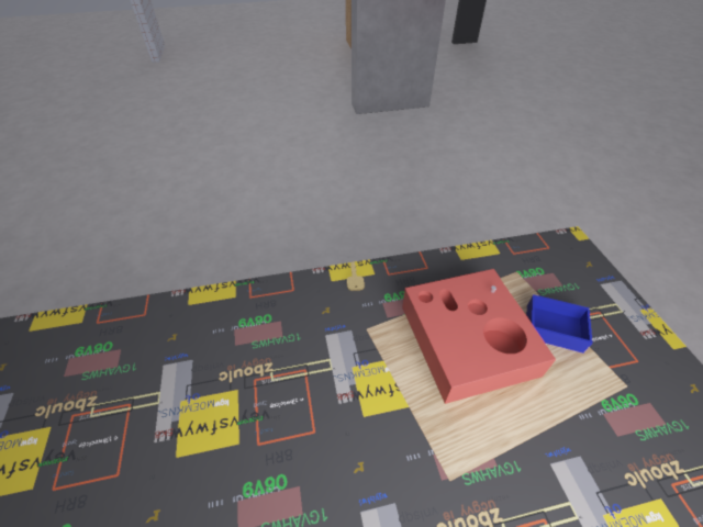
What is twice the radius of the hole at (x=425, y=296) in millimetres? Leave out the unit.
20
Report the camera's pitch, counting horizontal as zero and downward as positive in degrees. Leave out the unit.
48
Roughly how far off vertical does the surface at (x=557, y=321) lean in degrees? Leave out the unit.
90
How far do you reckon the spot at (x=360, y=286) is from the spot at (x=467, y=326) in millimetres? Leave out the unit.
169
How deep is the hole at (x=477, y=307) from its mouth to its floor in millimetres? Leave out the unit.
8
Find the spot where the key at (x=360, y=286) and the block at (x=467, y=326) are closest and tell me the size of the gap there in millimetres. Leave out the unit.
65
